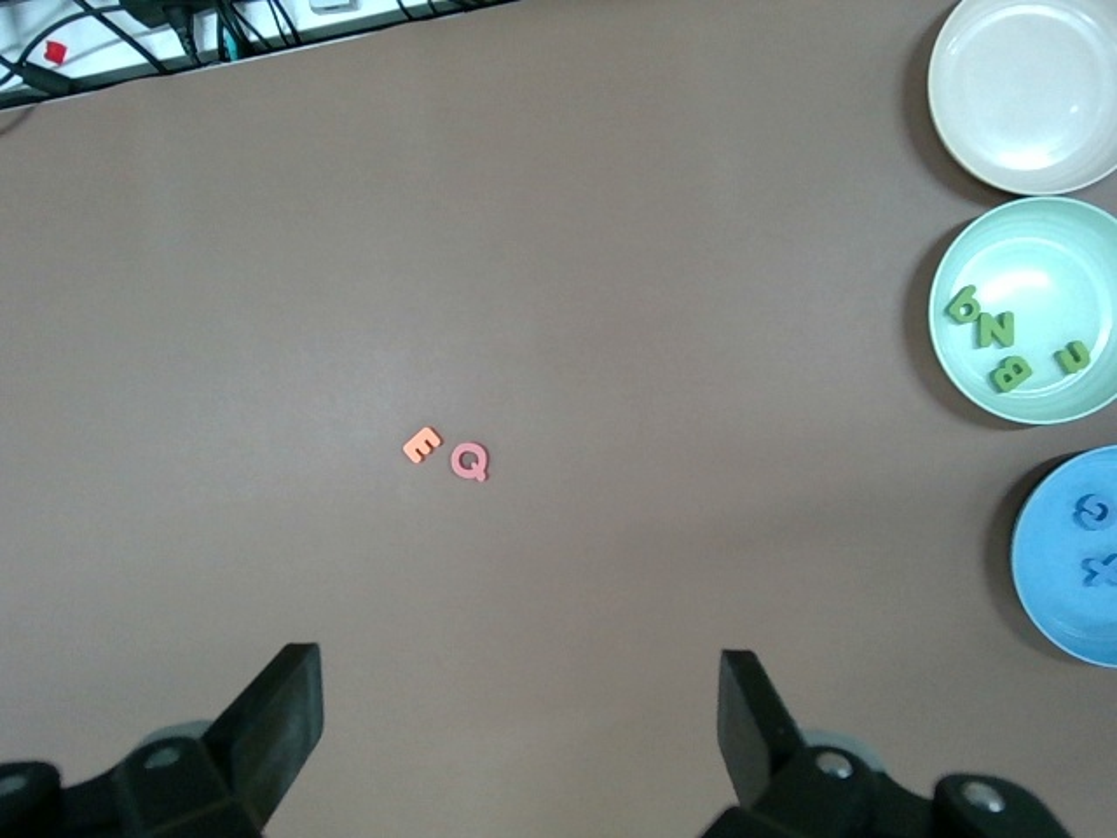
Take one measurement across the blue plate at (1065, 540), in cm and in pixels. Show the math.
Actual size ≈ 16.6 cm
Opposite edges: (1064, 463), (1064, 650)
Size in the image = 650 − 463 = 187 px
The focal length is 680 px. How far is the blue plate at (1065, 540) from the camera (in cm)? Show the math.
Distance from the camera = focal length × actual size / size in the image = 680 × 16.6 / 187 = 60.4 cm
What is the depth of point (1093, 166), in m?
0.593
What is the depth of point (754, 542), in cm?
62.2
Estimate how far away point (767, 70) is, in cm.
61.4
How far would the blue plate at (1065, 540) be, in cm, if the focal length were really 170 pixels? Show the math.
Distance from the camera = focal length × actual size / size in the image = 170 × 16.6 / 187 = 15.1 cm
